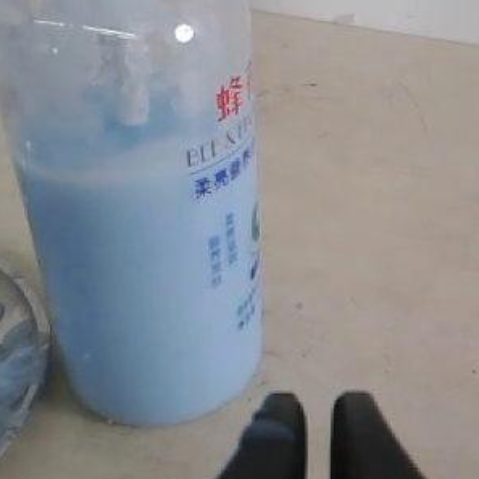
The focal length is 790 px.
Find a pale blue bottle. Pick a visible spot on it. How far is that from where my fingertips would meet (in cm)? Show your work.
Where the fingertips would meet: pixel (324, 448), depth ≈ 12.0 cm
Pale blue bottle: pixel (121, 20), depth ≈ 23.3 cm
Forward = object depth − fingertip depth = 23.3 − 12.0 = 11.3 cm
Right of the fingertips ≈ -6.0 cm
Down from the fingertips ≈ -9.5 cm
Straight-line distance = √(forward² + right² + down²) = √(11.3² + (-6.0)² + (-9.5)²) = 15.9 cm
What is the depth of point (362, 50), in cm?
61.5
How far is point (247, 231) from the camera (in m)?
0.29
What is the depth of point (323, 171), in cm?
47.3
